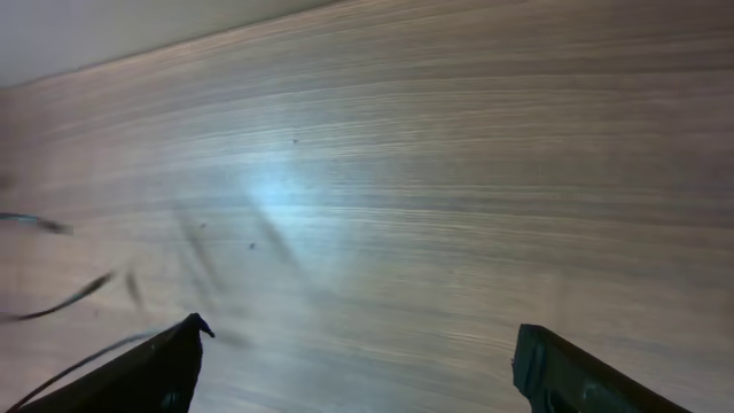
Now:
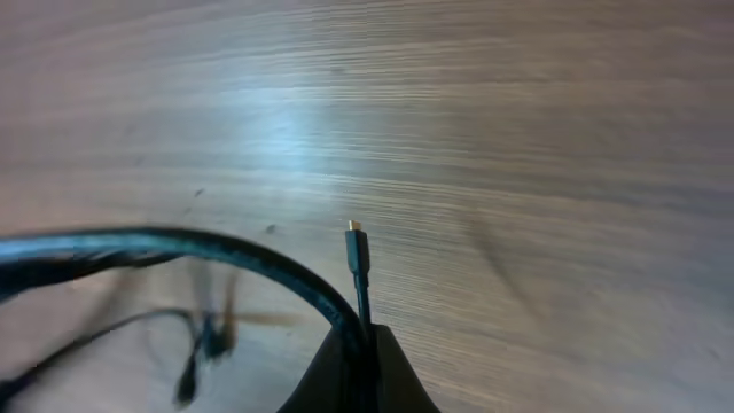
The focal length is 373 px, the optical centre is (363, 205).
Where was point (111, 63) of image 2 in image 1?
[151, 141]
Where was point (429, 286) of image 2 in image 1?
[353, 276]
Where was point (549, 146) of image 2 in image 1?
[417, 178]
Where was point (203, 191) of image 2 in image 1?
[207, 223]
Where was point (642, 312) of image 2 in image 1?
[478, 279]
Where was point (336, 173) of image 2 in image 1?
[295, 205]
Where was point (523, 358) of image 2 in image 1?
[413, 320]
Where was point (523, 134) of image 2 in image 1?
[402, 173]
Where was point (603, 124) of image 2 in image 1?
[444, 164]
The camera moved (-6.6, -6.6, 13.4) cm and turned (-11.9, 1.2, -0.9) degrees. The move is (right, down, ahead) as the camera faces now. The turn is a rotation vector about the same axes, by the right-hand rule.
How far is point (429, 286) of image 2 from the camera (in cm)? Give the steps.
Same point in image 1: (353, 276)
Lens distortion: small
Without the rotation = (353, 276) rotated by (11.9, -1.2, 0.9) degrees = (345, 197)
Disparity in y = 197 - 286 = -89 px
Pixels from centre = 197 - 205 = -8 px
Depth = (focal length * move down - pixels from centre * move ahead) / disparity = (373 * (-6.6) - (-8) * 13.4) / (-89) = (-2461.8 - (-107.2)) / (-89) = -2354.6 / (-89) = 26.5 cm
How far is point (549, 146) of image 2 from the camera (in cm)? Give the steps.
Same point in image 1: (417, 178)
Lens distortion: small
Without the rotation = (417, 178) rotated by (11.9, -1.2, 0.9) degrees = (412, 99)
Disparity in x = 412 - 549 = -137 px
Pixels from centre = 412 - 363 = 49 px
Depth = (focal length * move right - pixels from centre * move ahead) / disparity = (373 * (-6.6) - 49 * 13.4) / (-137) = (-2461.8 - 656.6) / (-137) = -3118.4 / (-137) = 22.8 cm
